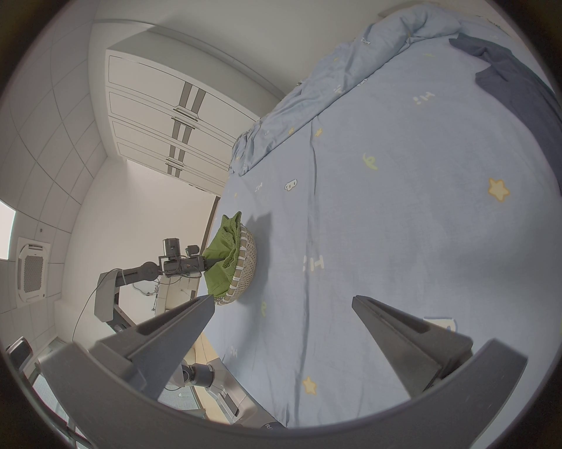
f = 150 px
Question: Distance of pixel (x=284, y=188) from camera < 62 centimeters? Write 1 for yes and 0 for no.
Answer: 1

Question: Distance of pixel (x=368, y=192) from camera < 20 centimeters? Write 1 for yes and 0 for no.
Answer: 0

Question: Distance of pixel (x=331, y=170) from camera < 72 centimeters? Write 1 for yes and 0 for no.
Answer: 1

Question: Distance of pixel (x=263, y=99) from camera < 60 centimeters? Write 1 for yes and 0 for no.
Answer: 0

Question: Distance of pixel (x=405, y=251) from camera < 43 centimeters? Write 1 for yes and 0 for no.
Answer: 1

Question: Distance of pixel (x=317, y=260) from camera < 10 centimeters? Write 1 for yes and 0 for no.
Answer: 0

